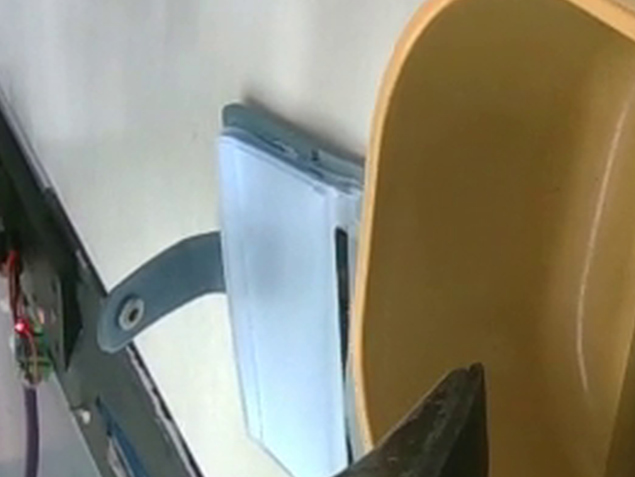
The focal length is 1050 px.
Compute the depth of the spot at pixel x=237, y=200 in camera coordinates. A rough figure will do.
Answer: Approx. 30 cm
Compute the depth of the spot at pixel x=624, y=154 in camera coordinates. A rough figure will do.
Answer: Approx. 15 cm
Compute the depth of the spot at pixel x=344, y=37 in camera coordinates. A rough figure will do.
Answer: Approx. 25 cm
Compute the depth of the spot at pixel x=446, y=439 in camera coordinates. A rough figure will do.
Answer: Approx. 12 cm
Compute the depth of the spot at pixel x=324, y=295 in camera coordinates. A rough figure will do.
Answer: Approx. 26 cm
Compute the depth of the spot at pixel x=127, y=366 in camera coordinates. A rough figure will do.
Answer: Approx. 49 cm
